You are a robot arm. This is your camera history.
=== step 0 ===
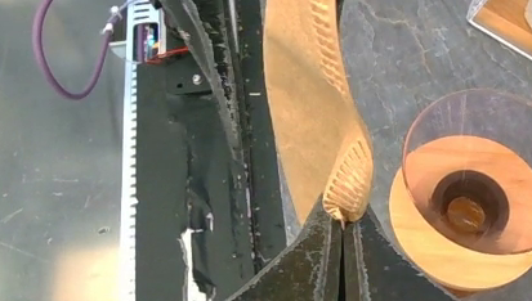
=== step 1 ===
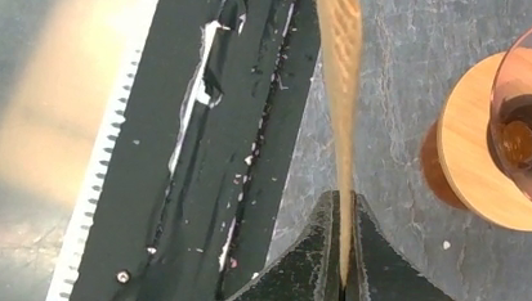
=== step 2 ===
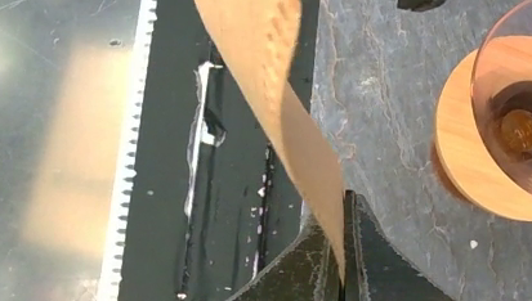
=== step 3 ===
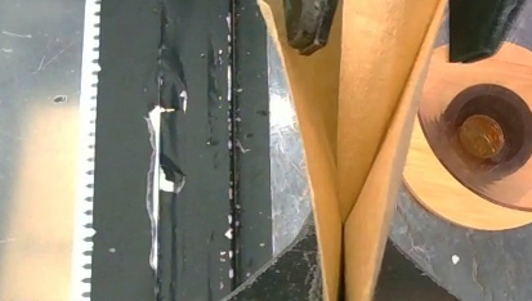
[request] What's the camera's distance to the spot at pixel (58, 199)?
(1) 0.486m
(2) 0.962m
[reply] 1
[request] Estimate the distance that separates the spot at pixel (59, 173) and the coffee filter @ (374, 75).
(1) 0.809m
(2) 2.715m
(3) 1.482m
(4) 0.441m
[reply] 4
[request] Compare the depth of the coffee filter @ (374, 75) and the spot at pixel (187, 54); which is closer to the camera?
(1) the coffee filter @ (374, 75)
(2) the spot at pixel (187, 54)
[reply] 1
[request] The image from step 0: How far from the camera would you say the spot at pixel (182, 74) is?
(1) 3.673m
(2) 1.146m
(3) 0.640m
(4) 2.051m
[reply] 3
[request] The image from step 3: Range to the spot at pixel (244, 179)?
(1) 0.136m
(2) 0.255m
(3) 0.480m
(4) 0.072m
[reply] 3
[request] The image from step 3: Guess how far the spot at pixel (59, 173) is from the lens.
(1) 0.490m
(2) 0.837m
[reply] 1
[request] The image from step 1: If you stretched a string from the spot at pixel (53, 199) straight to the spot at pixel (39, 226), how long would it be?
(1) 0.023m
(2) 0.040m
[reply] 1
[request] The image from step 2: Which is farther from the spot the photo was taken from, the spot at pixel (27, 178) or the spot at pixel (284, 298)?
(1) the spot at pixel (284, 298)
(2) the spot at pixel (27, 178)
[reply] 2
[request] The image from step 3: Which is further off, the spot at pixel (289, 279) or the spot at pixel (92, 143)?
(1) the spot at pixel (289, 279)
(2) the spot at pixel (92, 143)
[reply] 2
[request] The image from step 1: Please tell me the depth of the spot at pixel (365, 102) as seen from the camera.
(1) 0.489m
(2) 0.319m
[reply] 1
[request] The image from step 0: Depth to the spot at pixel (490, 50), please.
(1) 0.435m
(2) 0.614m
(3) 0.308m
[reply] 2
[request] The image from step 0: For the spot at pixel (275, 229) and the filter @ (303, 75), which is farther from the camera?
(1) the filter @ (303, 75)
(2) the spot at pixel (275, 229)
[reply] 2
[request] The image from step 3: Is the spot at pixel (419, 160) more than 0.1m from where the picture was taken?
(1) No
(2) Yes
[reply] 2
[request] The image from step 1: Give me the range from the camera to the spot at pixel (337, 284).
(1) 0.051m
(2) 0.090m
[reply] 2
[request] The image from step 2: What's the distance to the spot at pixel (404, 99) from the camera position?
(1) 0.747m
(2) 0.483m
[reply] 2
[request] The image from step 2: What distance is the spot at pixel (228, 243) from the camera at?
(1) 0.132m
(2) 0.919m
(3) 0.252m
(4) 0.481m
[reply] 4
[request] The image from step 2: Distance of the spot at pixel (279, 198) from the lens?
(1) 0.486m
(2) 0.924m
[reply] 1
